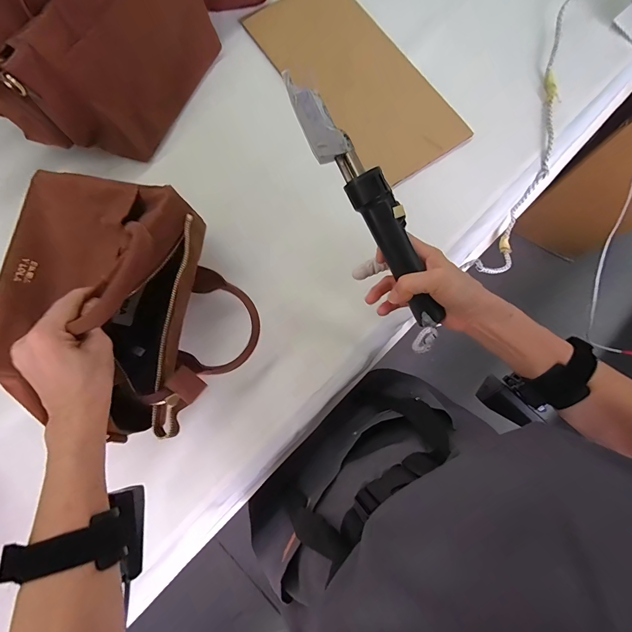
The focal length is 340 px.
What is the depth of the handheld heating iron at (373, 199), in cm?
32.3
